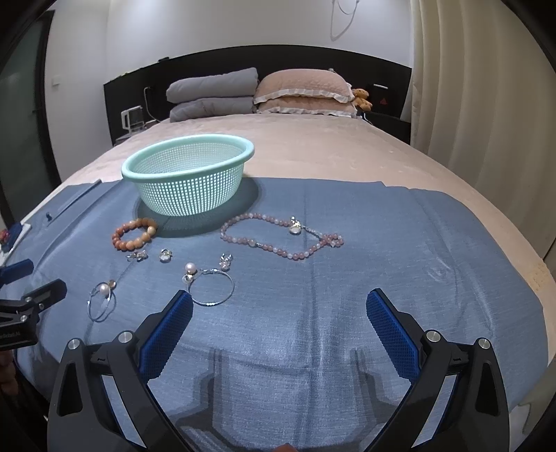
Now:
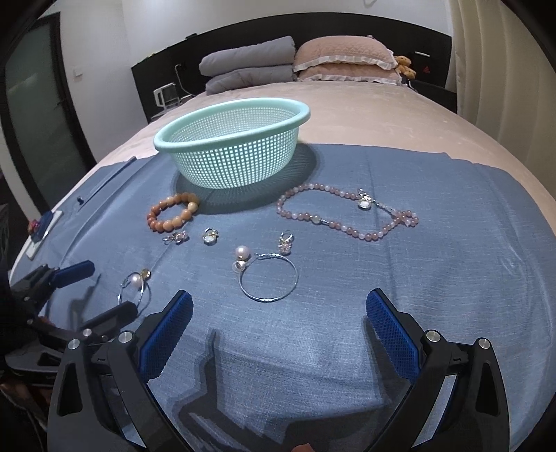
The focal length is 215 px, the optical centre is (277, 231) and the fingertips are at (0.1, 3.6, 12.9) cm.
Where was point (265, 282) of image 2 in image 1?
[209, 291]
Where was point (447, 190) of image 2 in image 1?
[377, 214]
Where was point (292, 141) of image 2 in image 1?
[236, 176]
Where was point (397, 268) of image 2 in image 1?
[318, 280]
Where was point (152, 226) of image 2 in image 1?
[116, 246]
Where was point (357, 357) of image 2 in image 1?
[282, 348]
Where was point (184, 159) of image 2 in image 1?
[146, 188]
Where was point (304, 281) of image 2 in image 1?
[239, 290]
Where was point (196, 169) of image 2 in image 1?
[155, 198]
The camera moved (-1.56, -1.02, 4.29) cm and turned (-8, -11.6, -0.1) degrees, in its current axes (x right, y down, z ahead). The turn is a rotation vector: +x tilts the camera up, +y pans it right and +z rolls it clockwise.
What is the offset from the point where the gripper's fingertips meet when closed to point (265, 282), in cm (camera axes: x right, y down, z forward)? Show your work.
In image 1: (209, 291)
Lens distortion: too large to triangulate
Depth: about 15.9 cm
Right of the camera = (x - centre x) * depth / focal length = (265 - 277) * 15.9 / 215 = -0.9 cm
Down from the camera = (y - centre y) * depth / focal length = (282 - 231) * 15.9 / 215 = 3.8 cm
Offset = (right, down, depth) - fingertips = (-0.9, 3.8, 15.9) - (0.1, 3.6, 12.9) = (-1.0, 0.2, 3.0) cm
Would the fingertips close on that exact spot? no
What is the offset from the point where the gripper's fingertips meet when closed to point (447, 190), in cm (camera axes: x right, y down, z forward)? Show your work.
In image 1: (377, 214)
Lens distortion: too large to triangulate
Depth: about 20.0 cm
Right of the camera: about 21.0 cm
Down from the camera: about -5.1 cm
Offset = (right, down, depth) - fingertips = (21.0, -5.1, 20.0) - (0.1, 3.6, 12.9) = (20.9, -8.7, 7.1) cm
Would the fingertips close on that exact spot? no
